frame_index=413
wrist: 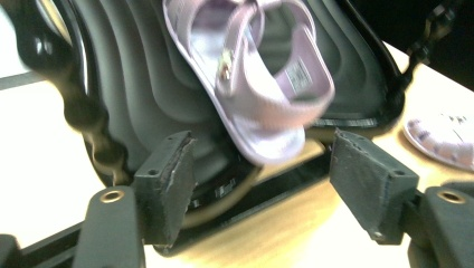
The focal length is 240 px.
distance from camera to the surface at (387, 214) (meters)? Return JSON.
{"result_m": 0.071}
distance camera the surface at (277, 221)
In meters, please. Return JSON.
{"result_m": 0.252}
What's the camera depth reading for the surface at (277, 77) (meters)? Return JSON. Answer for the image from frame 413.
{"result_m": 0.183}
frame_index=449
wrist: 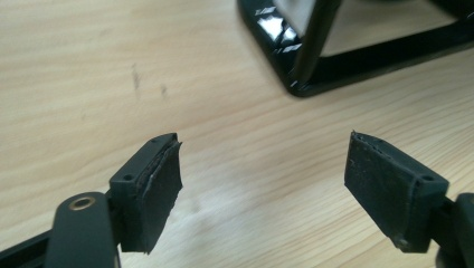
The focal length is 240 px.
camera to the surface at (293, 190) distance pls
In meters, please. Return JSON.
{"result_m": 0.161}
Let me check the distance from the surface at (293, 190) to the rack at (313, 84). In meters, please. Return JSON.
{"result_m": 0.089}
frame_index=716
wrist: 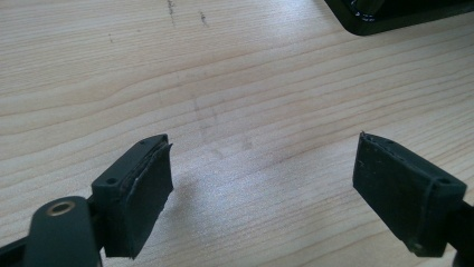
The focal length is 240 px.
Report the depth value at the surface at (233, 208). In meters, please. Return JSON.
{"result_m": 0.116}
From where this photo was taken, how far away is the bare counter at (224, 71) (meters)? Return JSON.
{"result_m": 0.151}
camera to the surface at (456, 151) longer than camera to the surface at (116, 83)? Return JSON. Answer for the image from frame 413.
{"result": true}
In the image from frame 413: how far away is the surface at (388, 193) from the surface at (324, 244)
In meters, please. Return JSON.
{"result_m": 0.197}
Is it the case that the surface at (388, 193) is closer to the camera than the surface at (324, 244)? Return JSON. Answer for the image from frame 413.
{"result": true}
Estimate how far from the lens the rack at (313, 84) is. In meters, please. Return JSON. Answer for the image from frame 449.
{"result_m": 0.196}
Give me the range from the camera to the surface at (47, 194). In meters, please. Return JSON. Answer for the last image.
{"result_m": 0.114}
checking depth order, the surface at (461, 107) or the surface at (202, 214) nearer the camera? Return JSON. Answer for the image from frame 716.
{"result": "surface at (202, 214)"}
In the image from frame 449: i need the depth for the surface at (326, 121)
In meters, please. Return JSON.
{"result_m": 0.191}
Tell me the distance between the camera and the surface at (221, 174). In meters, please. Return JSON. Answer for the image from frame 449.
{"result_m": 0.165}
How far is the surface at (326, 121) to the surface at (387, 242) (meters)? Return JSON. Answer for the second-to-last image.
{"result_m": 0.090}
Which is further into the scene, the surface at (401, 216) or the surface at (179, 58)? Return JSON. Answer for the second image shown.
{"result": "surface at (179, 58)"}
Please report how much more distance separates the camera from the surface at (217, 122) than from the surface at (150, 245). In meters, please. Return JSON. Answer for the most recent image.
{"result_m": 0.028}
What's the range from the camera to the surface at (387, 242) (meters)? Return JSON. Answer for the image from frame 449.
{"result_m": 0.145}
